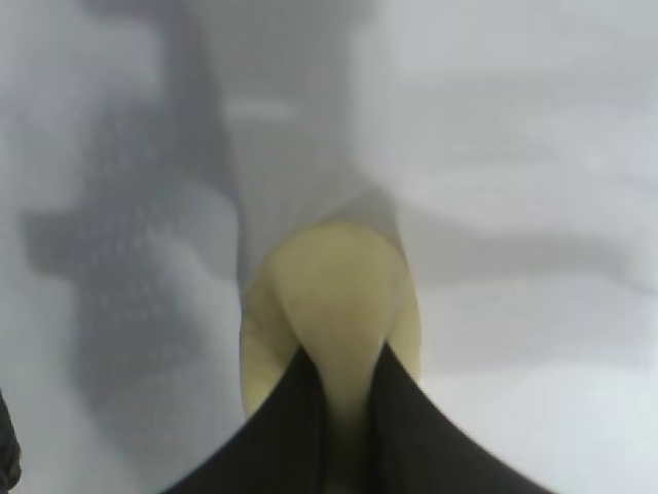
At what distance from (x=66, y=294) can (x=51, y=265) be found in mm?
11

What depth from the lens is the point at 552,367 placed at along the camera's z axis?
0.151 metres

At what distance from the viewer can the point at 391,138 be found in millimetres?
145

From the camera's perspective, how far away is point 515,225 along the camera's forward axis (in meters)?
0.144

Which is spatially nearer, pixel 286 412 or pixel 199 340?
pixel 286 412

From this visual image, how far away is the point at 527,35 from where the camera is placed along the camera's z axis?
0.130 m

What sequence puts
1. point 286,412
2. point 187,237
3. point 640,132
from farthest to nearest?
point 187,237 > point 640,132 > point 286,412

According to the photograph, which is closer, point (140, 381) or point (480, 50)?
point (480, 50)

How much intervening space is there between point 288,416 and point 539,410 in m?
0.101

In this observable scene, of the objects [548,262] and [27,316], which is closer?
[548,262]

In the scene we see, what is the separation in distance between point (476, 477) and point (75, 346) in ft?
0.540

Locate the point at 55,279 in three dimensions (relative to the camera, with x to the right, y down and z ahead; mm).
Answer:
(-96, 15, 183)

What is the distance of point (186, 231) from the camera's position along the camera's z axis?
166 mm

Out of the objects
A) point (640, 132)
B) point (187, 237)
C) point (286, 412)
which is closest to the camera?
point (286, 412)

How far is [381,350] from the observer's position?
4.18 inches

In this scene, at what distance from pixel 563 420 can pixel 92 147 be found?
0.540 feet

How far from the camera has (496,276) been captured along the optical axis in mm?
149

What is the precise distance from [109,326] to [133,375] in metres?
0.019

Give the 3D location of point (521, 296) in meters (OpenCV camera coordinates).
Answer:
(0.053, 0.017, 0.149)

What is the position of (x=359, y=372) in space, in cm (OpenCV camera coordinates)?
(0.5, 2.6, 9.9)

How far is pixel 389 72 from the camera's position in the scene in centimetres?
14.1

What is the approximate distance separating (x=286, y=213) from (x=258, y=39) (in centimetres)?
4.8

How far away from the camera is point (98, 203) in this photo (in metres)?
0.172
